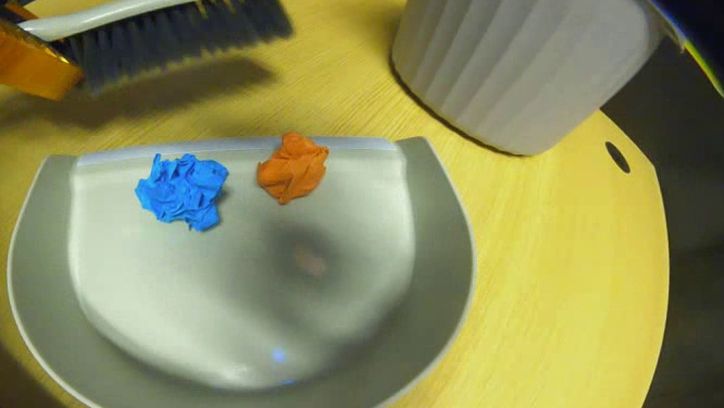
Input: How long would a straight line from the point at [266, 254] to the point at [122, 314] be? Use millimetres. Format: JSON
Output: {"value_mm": 78}
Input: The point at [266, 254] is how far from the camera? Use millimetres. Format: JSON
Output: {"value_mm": 159}
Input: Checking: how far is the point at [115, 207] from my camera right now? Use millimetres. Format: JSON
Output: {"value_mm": 145}
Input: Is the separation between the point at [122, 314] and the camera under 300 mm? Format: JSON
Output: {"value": true}
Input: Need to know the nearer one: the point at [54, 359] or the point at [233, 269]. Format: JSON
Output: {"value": "point at [54, 359]"}
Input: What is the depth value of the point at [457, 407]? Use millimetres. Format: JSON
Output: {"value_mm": 164}
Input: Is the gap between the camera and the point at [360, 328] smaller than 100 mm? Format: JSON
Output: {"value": false}
